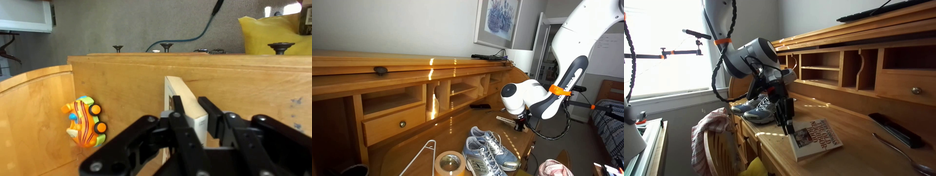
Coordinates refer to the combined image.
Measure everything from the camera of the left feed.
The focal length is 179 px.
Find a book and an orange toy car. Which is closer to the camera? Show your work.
Book: at (181, 86), depth ≈ 21.0 cm
Orange toy car: at (85, 119), depth ≈ 40.3 cm
Comparison: 21.0 < 40.3
Closer to the camera: book
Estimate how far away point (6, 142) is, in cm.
41.2
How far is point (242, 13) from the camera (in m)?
0.85
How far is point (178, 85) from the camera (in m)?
0.21
